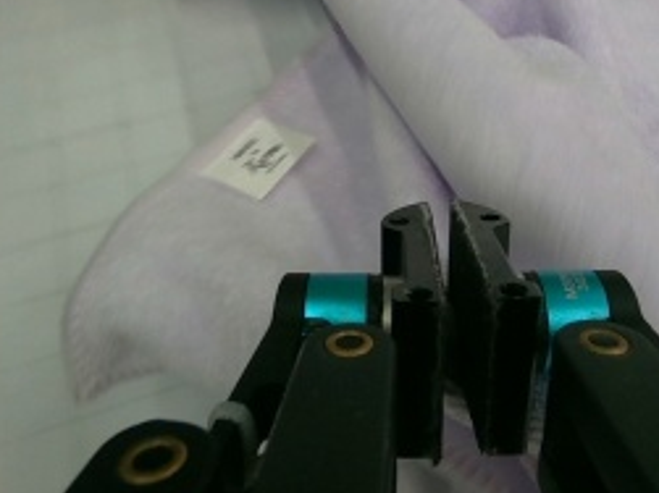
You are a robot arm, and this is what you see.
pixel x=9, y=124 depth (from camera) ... 8.1 in.
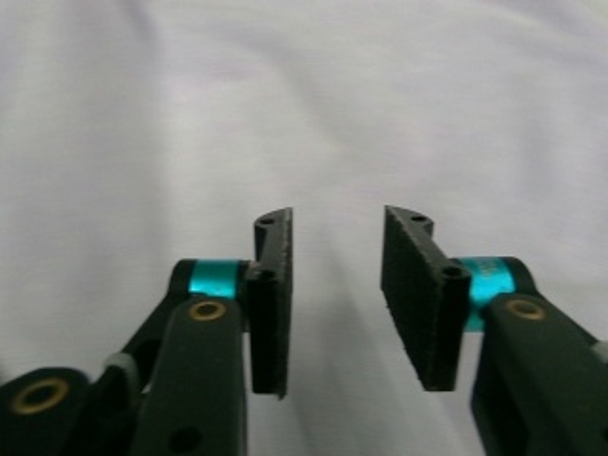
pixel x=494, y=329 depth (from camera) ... 2.7 in.
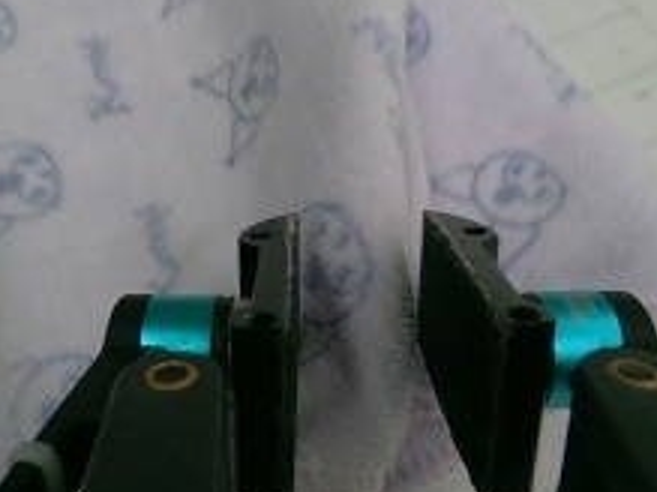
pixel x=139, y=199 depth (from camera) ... 5.9 in.
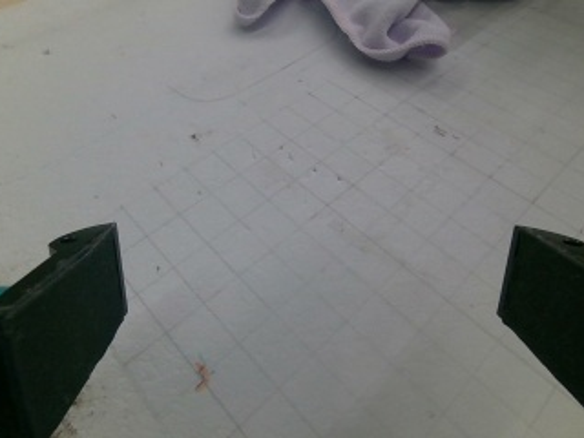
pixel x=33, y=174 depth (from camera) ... 8.4 in.
